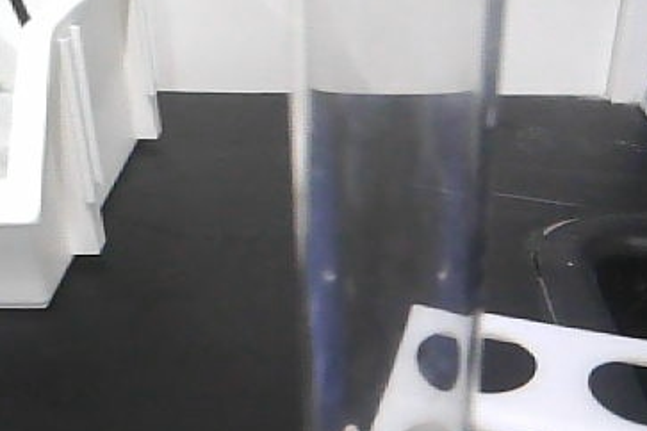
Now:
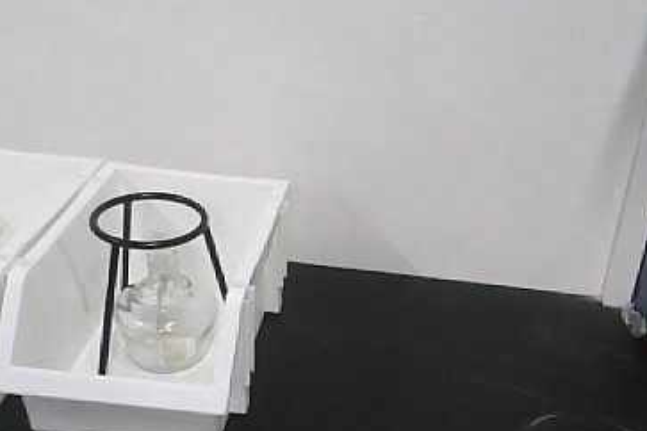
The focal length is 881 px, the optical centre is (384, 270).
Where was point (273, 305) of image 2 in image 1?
[148, 128]
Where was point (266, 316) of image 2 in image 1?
[139, 143]
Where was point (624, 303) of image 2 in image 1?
[641, 94]
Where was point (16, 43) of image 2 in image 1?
out of view
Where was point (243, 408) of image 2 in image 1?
[94, 247]
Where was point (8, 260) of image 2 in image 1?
out of view
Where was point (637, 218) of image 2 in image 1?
out of view
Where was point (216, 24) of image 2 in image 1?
out of view
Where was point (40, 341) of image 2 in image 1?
out of view
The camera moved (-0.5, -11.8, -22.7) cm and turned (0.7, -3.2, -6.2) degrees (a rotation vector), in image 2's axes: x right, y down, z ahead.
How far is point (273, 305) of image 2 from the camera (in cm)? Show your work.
Same point in image 1: (148, 128)
Lens distortion: small
Corrected for the turn = (148, 128) rotated by (-0.7, 3.2, 6.2) degrees = (216, 119)
Shift in y = 119 - 305 = -186 px
Pixels from centre = 119 - 270 = -151 px
Depth = (focal length · move down - pixels from centre · move ahead) / shift = (881 · (-11.8) - (-151) · (-22.7)) / (-186) = (-10395.8 - 3427.7) / (-186) = -13823.5 / (-186) = 74.3 cm
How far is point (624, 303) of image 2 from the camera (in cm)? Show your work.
Same point in image 1: (641, 94)
Lens distortion: small
Corrected for the turn = (641, 94) rotated by (-0.7, 3.2, 6.2) degrees = (712, 134)
Shift in y = 134 - 303 = -169 px
Pixels from centre = 134 - 270 = -136 px
Depth = (focal length · move down - pixels from centre · move ahead) / shift = (881 · (-11.8) - (-136) · (-22.7)) / (-169) = (-10395.8 - 3087.2) / (-169) = -13483 / (-169) = 79.8 cm
